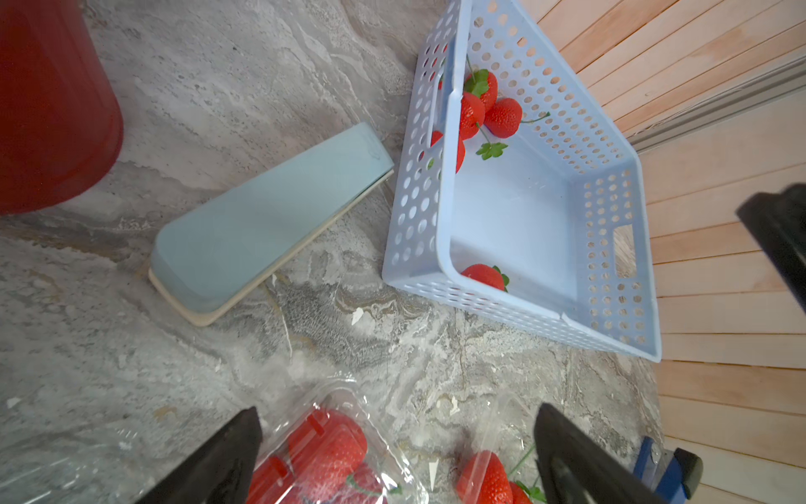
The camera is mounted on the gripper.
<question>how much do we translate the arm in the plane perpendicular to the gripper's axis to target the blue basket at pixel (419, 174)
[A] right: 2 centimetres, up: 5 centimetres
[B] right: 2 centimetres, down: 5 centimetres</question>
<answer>[A] right: 2 centimetres, up: 5 centimetres</answer>
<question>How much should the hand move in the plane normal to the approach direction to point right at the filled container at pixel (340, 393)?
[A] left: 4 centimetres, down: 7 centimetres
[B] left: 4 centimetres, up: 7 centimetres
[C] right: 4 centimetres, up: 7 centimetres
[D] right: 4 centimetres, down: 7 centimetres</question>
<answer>[A] left: 4 centimetres, down: 7 centimetres</answer>
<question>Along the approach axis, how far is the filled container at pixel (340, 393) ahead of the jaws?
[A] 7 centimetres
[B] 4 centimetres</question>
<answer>[A] 7 centimetres</answer>
